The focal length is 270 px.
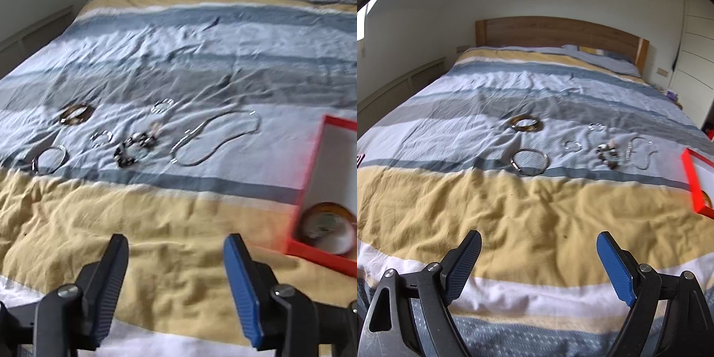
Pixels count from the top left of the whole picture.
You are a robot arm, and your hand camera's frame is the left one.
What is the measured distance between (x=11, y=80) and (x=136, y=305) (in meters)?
0.942

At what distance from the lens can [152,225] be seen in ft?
0.998

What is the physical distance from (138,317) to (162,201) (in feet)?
0.471

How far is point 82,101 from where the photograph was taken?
1.837 ft

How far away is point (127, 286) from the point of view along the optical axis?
0.253 metres

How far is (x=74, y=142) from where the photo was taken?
0.451m

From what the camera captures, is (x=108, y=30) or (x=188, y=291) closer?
(x=188, y=291)

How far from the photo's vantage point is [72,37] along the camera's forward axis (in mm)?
1116

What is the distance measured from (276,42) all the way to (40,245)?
29.71 inches

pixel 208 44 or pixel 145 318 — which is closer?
pixel 145 318

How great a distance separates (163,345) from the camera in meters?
0.210

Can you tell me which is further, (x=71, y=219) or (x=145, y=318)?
(x=71, y=219)

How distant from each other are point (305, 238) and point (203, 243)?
111 mm

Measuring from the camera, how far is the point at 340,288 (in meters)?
0.212

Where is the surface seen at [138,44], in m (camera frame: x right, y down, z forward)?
(-0.128, -0.432, 0.784)

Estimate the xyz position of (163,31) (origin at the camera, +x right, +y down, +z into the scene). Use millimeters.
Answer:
(-53, -533, 870)

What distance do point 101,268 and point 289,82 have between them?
52.0 centimetres

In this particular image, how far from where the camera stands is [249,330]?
2.68 inches

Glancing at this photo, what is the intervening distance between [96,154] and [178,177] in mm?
150

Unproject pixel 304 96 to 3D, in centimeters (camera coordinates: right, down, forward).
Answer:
(23.3, -15.0, 43.9)

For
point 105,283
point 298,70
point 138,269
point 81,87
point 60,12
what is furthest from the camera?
point 60,12

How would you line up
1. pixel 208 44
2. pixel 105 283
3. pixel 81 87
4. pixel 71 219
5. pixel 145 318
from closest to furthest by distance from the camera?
1. pixel 105 283
2. pixel 145 318
3. pixel 71 219
4. pixel 81 87
5. pixel 208 44

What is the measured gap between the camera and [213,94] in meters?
0.489
